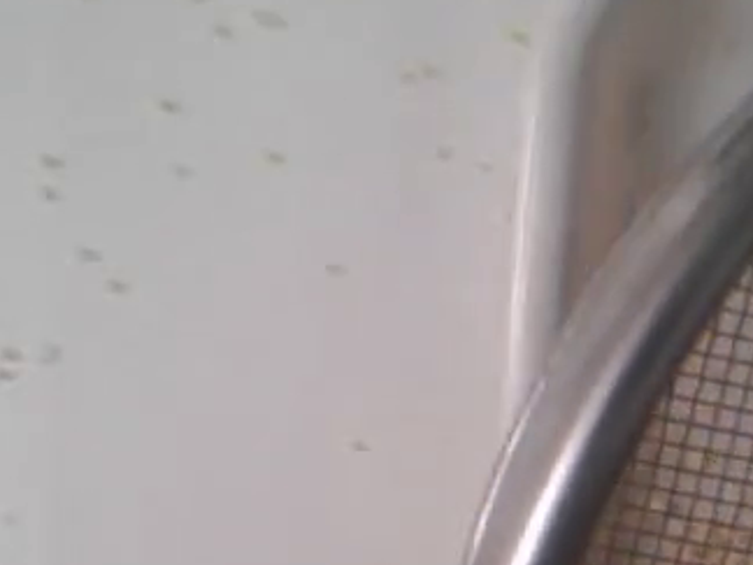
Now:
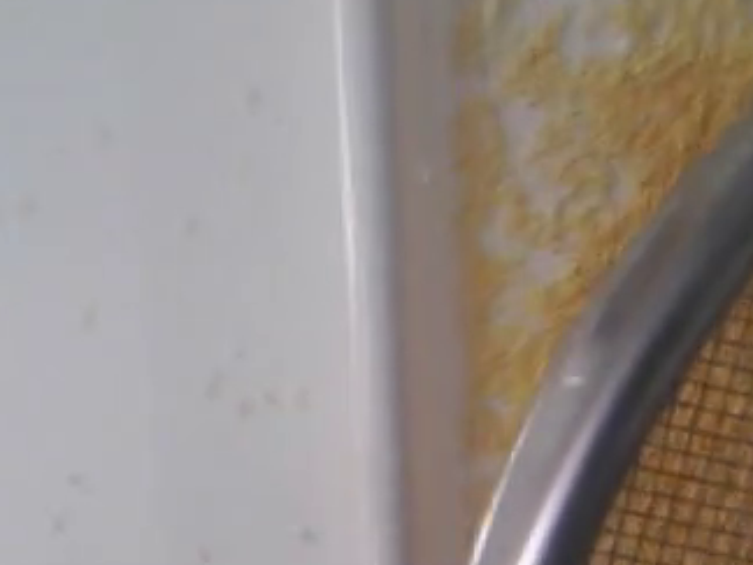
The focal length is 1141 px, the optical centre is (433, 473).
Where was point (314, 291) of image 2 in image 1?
out of view
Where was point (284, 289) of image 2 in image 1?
out of view
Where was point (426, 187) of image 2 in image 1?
out of view
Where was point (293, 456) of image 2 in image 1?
out of view
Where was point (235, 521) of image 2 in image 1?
out of view
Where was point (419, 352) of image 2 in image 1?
out of view
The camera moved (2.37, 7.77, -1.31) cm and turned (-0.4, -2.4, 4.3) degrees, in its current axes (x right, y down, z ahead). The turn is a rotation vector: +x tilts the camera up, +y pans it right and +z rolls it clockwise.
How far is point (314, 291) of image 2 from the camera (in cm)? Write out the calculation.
Same point in image 1: out of view, so can't triangulate
Depth by eye ≈ 19.9 cm
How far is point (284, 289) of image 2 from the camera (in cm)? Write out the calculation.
Same point in image 1: out of view, so can't triangulate
Depth by eye ≈ 19.8 cm
